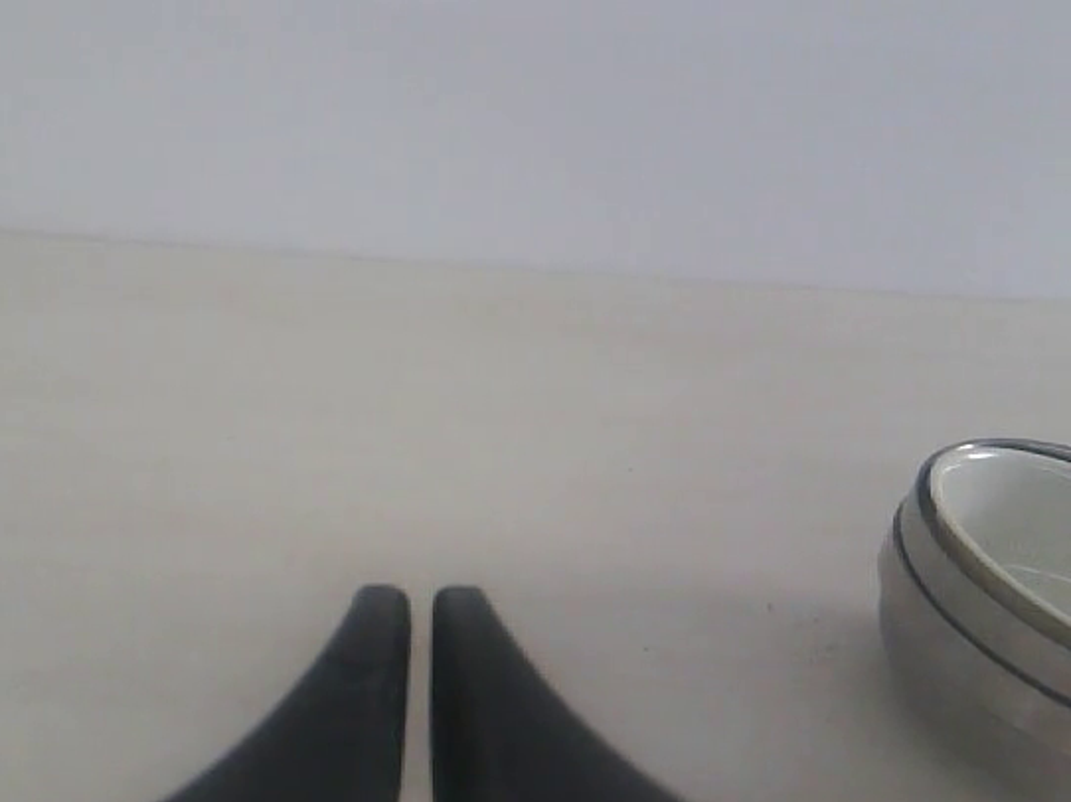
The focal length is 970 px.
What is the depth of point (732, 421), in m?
0.536
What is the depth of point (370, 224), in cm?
68.5
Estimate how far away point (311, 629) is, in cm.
37.5
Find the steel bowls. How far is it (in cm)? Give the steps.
Position in the image: (973, 652)
Edge pixels: (975, 441), (975, 733)
Apparent span = 733 - 441 = 292 px
Real span ≈ 10.1 cm
Depth = focal length × real span / apparent span = 970 × 10.1 / 292 = 33.6 cm
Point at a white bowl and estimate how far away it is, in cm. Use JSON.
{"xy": [1020, 534], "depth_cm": 36.4}
